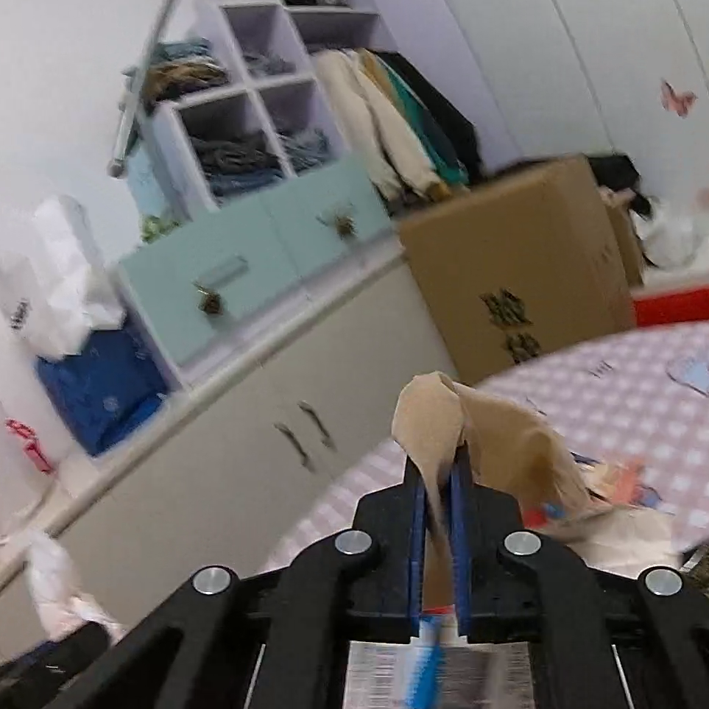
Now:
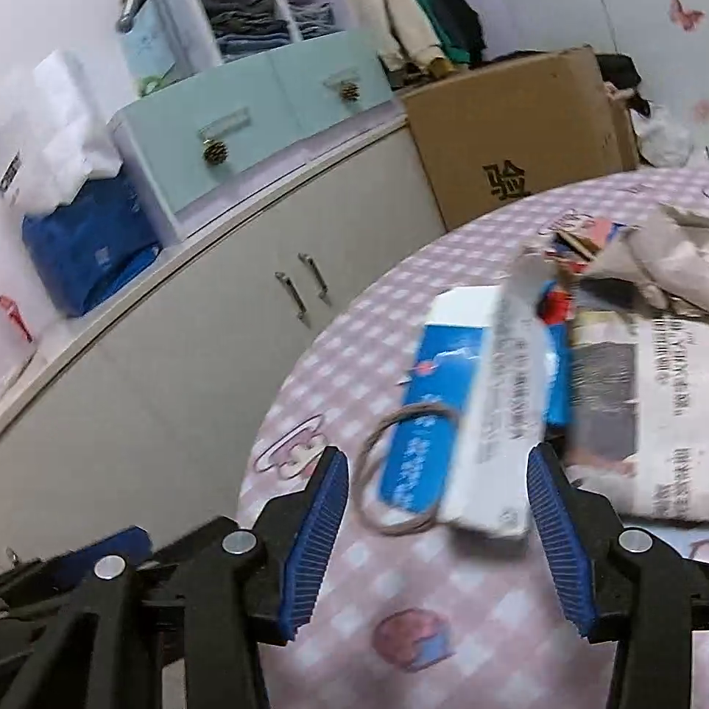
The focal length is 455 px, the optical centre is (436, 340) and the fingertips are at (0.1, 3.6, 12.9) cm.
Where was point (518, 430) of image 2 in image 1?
out of view
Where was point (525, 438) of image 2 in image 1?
out of view
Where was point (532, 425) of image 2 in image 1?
[389, 705]
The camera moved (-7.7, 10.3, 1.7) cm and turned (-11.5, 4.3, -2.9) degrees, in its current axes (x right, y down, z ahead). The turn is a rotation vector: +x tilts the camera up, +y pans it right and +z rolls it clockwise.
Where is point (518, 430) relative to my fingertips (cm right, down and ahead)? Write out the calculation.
In image 1: out of view, so can't triangulate
Estimated depth ≈ 16.6 cm
Right of the camera ≈ 3.1 cm
Down from the camera ≈ 3.4 cm
Offset = (right, down, depth) - fingertips = (3.1, 3.4, 16.6) - (0.1, 3.6, 12.9) = (3.0, -0.2, 3.7) cm
Would closing now pinch that exact spot? no
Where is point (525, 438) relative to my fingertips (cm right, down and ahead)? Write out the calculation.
In image 1: out of view, so can't triangulate
Estimated depth ≈ 16.7 cm
Right of the camera ≈ 3.4 cm
Down from the camera ≈ 3.7 cm
Offset = (right, down, depth) - fingertips = (3.4, 3.7, 16.7) - (0.1, 3.6, 12.9) = (3.3, 0.1, 3.8) cm
Would closing now pinch that exact spot? no
